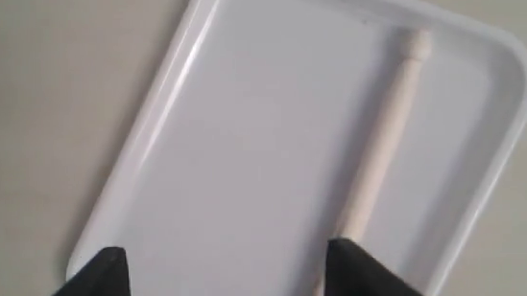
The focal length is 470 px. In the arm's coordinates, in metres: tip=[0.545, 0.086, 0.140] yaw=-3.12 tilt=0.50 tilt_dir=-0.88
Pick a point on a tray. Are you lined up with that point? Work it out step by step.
Tray: pixel (221, 201)
Where the gripper would land: (306, 216)
Gap right in the image ≈ -0.052 m
Gap up in the image ≈ 0.006 m
Image right, in the arm's axes = (cos(yaw), sin(yaw)) = (cos(-3.12), sin(-3.12)) = (-1.000, -0.022)
Image up, in the arm's axes = (-sin(yaw), cos(yaw)) = (0.022, -1.000)
Move = gap right * image right + gap up * image up = -0.052 * (-1.000, -0.022) + 0.006 * (0.022, -1.000) = (0.052, -0.005) m
Goal = tip + move = (0.545, 0.086) + (0.052, -0.005) = (0.597, 0.081) m
Distance to move = sqrt(0.052^2 + (-0.005)^2) = 0.052 m
Lined up (within 0.02 m)? 0.052 >= 0.02, so no
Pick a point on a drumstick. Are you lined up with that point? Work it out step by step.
Drumstick: pixel (383, 142)
Where the gripper would land: (306, 216)
Gap right in the image ≈ 0.041 m
Gap up in the image ≈ 0.042 m
Image right, in the arm's axes = (cos(yaw), sin(yaw)) = (cos(-3.12), sin(-3.12)) = (-1.000, -0.022)
Image up, in the arm's axes = (-sin(yaw), cos(yaw)) = (0.022, -1.000)
Move = gap right * image right + gap up * image up = 0.041 * (-1.000, -0.022) + 0.042 * (0.022, -1.000) = (-0.040, -0.043) m
Goal = tip + move = (0.545, 0.086) + (-0.040, -0.043) = (0.505, 0.043) m
Distance to move = sqrt((-0.040)^2 + (-0.043)^2) = 0.059 m
Lined up (within 0.02 m)? 0.059 >= 0.02, so no
